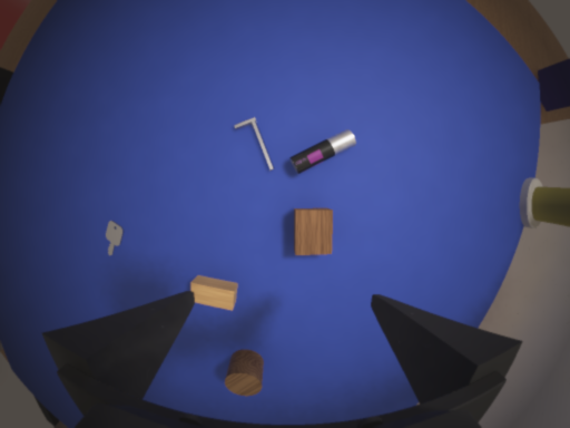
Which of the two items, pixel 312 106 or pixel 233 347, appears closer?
pixel 312 106

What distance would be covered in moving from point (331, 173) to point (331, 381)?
0.906 feet

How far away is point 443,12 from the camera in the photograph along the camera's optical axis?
200mm

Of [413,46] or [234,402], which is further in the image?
[234,402]

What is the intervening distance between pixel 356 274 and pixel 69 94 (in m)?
0.480

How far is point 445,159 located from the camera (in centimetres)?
22.5

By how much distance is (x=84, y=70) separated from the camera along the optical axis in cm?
19.5

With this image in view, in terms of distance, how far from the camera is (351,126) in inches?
8.60

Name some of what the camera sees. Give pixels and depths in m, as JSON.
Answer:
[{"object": "cylinder", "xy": [245, 372], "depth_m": 0.199}, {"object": "battery", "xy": [323, 151], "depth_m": 0.202}, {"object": "block", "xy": [313, 231], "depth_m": 0.204}, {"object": "hex key", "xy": [258, 139], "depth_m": 0.212}]

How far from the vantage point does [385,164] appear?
0.224 meters

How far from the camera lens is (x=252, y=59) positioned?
0.208 meters

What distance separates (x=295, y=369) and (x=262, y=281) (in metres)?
0.136

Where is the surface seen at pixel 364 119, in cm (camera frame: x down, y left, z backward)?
(-10.1, -8.5, -21.8)

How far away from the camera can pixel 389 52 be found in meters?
0.210

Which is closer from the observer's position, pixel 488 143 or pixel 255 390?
pixel 255 390

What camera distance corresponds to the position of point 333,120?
0.713ft

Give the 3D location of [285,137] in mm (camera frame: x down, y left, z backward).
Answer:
(-76, -1, -218)

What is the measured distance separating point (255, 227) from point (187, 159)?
10.1 centimetres
